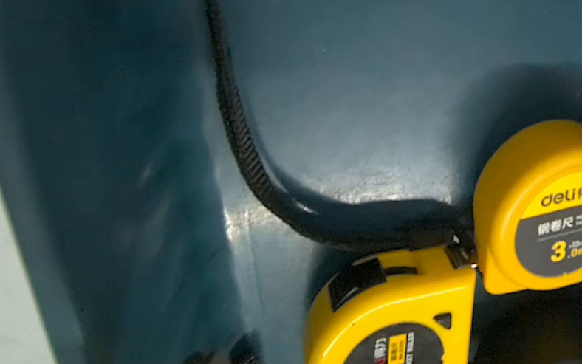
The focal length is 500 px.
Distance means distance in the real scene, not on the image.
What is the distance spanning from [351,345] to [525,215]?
6.3cm

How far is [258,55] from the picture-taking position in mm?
147

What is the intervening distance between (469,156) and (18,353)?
15.1cm

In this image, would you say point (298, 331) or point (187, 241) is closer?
point (187, 241)

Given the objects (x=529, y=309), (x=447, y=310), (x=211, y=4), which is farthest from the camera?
(x=529, y=309)

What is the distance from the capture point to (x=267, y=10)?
14.1cm

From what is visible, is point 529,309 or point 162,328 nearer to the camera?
point 162,328

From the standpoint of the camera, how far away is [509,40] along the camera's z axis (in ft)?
0.476

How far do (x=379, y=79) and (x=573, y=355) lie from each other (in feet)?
0.373

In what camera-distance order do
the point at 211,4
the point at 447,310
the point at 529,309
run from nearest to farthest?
the point at 211,4 → the point at 447,310 → the point at 529,309

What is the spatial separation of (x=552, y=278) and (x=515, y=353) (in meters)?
0.034

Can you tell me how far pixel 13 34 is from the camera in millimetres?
83

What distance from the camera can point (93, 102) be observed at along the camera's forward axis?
0.351ft

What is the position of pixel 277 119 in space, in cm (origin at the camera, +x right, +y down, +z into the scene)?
(-0.3, -1.8, 15.6)

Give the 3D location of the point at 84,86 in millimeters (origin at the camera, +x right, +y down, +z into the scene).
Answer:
(-36, -17, 104)

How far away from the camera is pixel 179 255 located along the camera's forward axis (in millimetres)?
155

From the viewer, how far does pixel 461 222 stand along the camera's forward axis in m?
0.174

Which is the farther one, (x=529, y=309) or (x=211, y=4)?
(x=529, y=309)

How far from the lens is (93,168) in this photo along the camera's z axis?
0.108 meters

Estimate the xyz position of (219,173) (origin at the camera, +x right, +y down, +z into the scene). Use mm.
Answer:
(-19, -3, 165)

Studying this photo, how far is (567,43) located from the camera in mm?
146

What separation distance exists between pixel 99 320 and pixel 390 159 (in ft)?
0.292

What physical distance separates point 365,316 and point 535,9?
0.339ft
